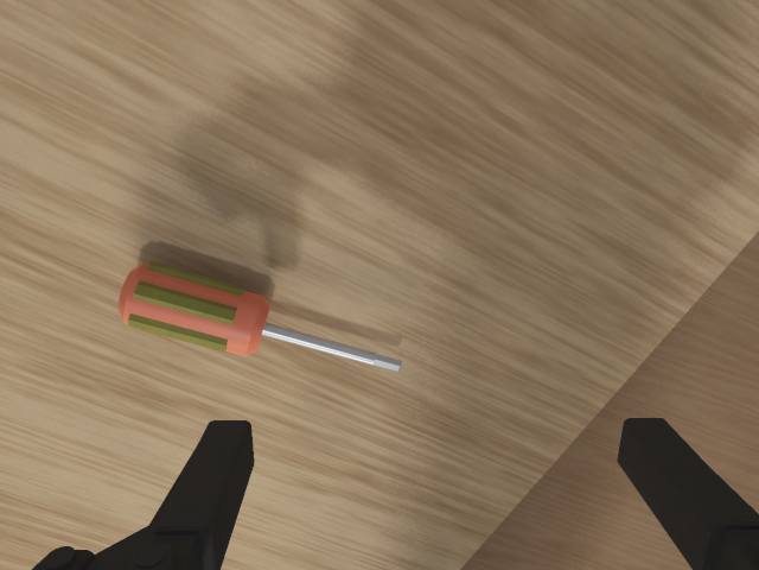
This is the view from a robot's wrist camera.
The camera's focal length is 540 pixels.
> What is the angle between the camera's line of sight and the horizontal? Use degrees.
65
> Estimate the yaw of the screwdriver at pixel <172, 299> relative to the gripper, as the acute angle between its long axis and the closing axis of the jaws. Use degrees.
19
